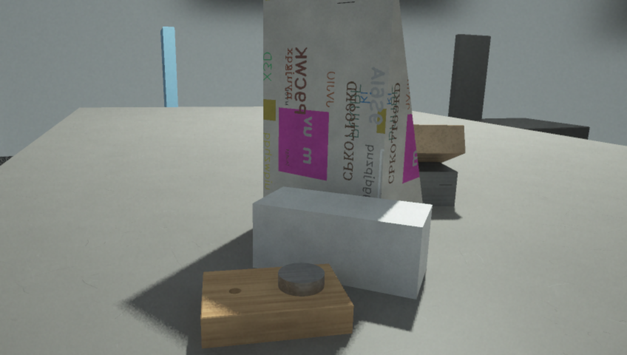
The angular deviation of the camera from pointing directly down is 77°.
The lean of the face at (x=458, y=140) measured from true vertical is 21°.
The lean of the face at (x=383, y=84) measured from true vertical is 0°.
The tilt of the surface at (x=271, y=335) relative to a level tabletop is 90°.
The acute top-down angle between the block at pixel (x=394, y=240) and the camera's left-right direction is 21°.
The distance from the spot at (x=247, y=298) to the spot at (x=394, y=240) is 9 centimetres.
